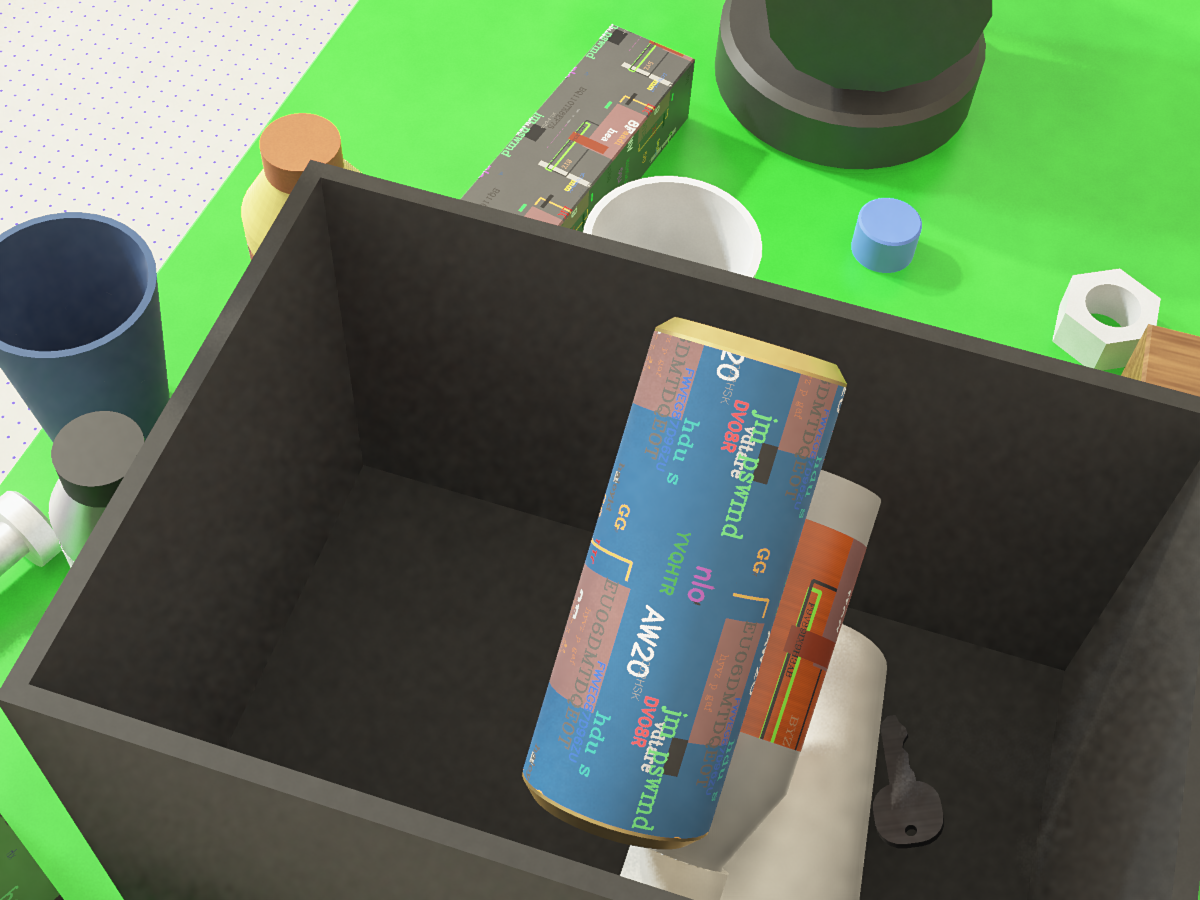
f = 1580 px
What is the Euclidean distance between the nut located at (1112, 303) and the spot at pixel (139, 662)?
1. 86.4 centimeters 2. 44.9 centimeters

2

Camera distance of the can located at (681, 584)?
1. 62.2 centimeters 2. 40.0 centimeters 3. 25.7 centimeters 4. 96.8 centimeters

2

closer to camera: the nut located at (1112, 303) or the spot at pixel (372, 781)?
1. the spot at pixel (372, 781) 2. the nut located at (1112, 303)

1

What's the length of the vector from the can located at (681, 584) to the cup located at (77, 305)?
1. 68.1 centimeters 2. 34.0 centimeters

2

As seen in the photo, which lies farther from the camera: the cup located at (77, 305) or the key located at (905, 796)?
1. the key 2. the cup

2

